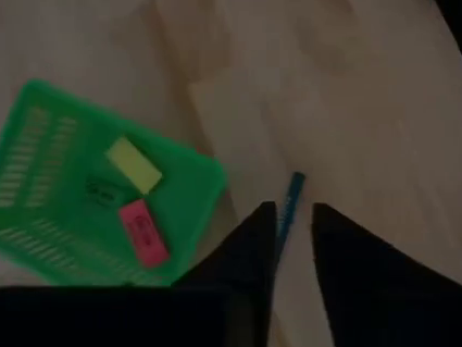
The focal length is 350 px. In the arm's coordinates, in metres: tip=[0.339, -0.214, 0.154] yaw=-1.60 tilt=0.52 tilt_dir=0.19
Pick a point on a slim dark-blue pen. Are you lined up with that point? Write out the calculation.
Slim dark-blue pen: at (290, 205)
Where the gripper would land: (309, 221)
Gap right in the picture ~ -0.013 m
Gap up in the picture ~ 0.012 m
Picture right, in the arm's axes = (cos(yaw), sin(yaw)) = (cos(-1.60), sin(-1.60)) = (-0.029, -1.000)
Picture up, in the arm's axes = (-sin(yaw), cos(yaw)) = (1.000, -0.029)
Move = gap right * picture right + gap up * picture up = -0.013 * (-0.029, -1.000) + 0.012 * (1.000, -0.029) = (0.012, 0.013) m
New position = tip + move = (0.339, -0.214) + (0.012, 0.013) = (0.351, -0.201) m
Distance to move = sqrt(0.012**2 + 0.013**2) = 0.018 m
Lined up (within 0.02 m)? 0.018 < 0.02, so yes
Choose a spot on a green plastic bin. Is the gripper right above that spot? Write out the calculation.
Green plastic bin: at (28, 164)
Where the gripper would land: (309, 221)
Gap right in the picture ~ -0.204 m
Gap up in the picture ~ 0.041 m
Picture right, in the arm's axes = (cos(yaw), sin(yaw)) = (cos(-1.60), sin(-1.60)) = (-0.029, -1.000)
Picture up, in the arm's axes = (-sin(yaw), cos(yaw)) = (1.000, -0.029)
Move = gap right * picture right + gap up * picture up = -0.204 * (-0.029, -1.000) + 0.041 * (1.000, -0.029) = (0.047, 0.203) m
New position = tip + move = (0.339, -0.214) + (0.047, 0.203) = (0.386, -0.011) m
Distance to move = sqrt(0.047**2 + 0.203**2) = 0.208 m
Lined up (within 0.02 m)? 0.208 >= 0.02, so no
